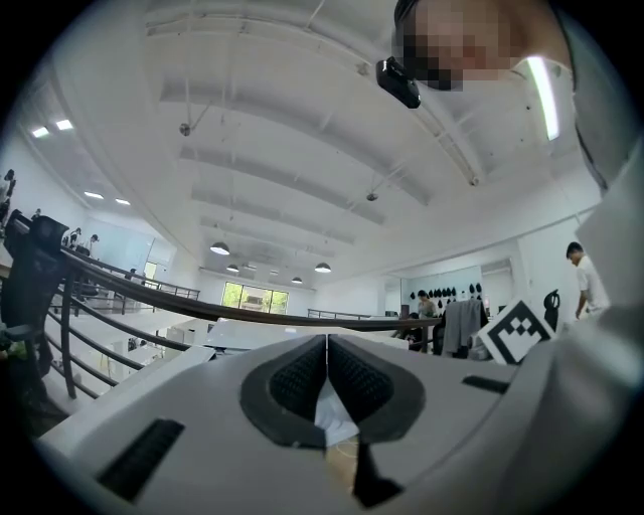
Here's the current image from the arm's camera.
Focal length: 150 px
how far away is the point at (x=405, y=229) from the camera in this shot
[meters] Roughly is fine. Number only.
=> 4.0
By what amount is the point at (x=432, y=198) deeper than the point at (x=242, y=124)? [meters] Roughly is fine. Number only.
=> 1.2
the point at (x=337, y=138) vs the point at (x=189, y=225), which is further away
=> point at (x=189, y=225)
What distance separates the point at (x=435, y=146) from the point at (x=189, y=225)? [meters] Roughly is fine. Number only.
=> 7.2
